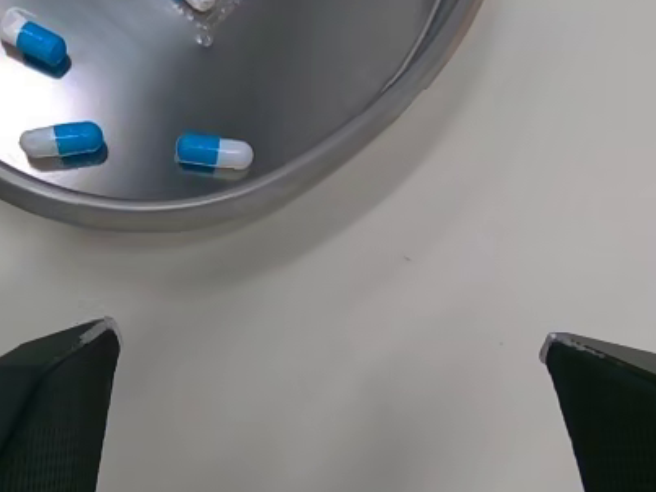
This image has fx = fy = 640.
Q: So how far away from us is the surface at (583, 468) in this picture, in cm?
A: 9.3 cm
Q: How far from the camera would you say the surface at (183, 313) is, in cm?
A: 14.7 cm
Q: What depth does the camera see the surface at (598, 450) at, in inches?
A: 3.5 in
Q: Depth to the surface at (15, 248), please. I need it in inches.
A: 5.7 in
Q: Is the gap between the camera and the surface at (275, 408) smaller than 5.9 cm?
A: no
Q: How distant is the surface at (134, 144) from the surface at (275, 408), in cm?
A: 7.5 cm
